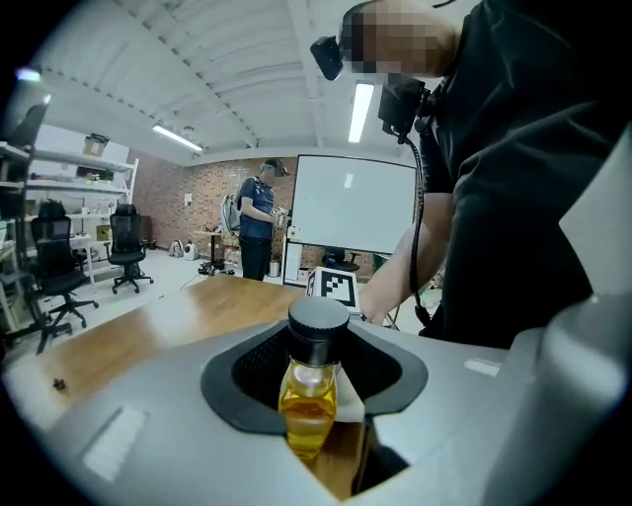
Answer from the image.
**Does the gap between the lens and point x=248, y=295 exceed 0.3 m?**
yes

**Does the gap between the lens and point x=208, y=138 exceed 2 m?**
yes

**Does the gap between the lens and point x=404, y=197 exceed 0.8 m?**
yes

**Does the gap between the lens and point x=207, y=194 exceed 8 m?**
no

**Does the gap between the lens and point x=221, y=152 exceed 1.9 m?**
yes

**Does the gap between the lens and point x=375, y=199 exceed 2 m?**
no

